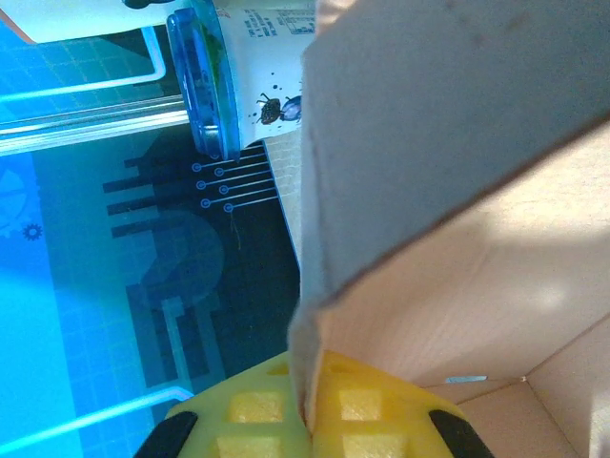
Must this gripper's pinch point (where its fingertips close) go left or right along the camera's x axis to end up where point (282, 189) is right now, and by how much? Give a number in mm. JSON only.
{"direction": "left", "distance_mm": 40}

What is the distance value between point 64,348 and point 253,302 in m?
0.315

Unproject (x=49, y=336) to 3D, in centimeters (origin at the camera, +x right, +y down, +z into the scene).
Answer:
(-42.2, 17.0, 60.6)

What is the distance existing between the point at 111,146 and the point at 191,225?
21.3cm

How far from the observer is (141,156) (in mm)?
699

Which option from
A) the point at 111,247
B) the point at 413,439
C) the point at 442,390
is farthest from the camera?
the point at 111,247

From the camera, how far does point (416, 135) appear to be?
0.067m

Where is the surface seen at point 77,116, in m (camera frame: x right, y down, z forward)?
(-0.412, -0.209, 0.665)

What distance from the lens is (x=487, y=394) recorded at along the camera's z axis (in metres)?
0.167

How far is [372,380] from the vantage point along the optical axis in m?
0.074

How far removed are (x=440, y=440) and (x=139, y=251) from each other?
683mm

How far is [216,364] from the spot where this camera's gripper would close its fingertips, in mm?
601

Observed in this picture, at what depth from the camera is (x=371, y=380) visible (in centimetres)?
7.4

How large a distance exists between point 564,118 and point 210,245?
0.657 metres

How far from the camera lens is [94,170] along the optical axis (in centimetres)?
68.0

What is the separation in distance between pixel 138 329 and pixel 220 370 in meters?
0.156

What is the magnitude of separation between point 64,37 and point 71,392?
56.8 centimetres

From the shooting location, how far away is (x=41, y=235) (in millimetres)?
639

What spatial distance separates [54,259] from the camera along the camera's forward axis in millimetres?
634

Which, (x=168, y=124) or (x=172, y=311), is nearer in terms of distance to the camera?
(x=172, y=311)

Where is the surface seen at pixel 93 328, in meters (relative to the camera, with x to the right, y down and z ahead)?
(-0.356, 0.160, 0.620)

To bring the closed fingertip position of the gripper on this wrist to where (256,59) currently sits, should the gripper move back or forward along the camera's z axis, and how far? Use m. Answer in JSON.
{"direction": "forward", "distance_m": 0.100}

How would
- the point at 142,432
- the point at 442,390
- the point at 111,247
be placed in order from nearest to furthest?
the point at 442,390
the point at 142,432
the point at 111,247

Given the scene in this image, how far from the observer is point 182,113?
0.708 m

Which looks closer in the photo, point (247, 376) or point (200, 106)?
point (247, 376)

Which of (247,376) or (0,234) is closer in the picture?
(247,376)

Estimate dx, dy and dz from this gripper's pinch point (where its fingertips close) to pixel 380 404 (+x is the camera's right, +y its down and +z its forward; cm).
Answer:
(1.2, -0.3, -2.4)
